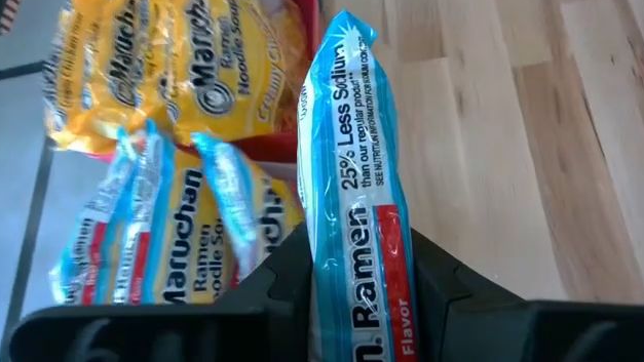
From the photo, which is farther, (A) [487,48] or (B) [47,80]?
(A) [487,48]

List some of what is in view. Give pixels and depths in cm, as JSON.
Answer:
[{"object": "silvery-white noodle packet", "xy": [358, 170], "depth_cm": 8.0}]

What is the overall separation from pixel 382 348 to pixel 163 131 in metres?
0.169

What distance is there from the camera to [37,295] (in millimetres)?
1353

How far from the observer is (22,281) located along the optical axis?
1393 mm

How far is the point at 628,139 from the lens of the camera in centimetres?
21.9

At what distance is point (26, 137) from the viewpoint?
1.615 m

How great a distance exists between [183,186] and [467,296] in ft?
0.513

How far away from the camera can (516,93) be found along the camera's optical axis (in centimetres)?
24.6

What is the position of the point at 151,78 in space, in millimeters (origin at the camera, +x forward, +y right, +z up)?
(204, -105, 63)

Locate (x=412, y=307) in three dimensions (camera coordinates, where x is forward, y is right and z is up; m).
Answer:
(0.071, 0.019, -0.027)

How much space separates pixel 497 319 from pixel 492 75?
9.95 inches

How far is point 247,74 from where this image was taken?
20.3 cm

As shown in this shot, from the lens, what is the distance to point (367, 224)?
0.250ft

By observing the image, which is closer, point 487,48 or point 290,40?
point 290,40

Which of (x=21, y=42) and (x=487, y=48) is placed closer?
(x=487, y=48)

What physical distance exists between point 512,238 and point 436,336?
18.6cm

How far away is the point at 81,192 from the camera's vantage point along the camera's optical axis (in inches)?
56.66
